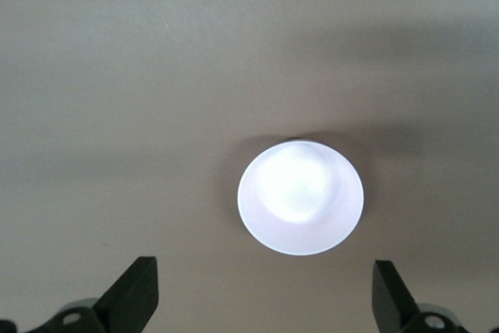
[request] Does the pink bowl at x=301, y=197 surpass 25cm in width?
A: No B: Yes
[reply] A
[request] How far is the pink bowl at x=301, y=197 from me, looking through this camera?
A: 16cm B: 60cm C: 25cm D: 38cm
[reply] D
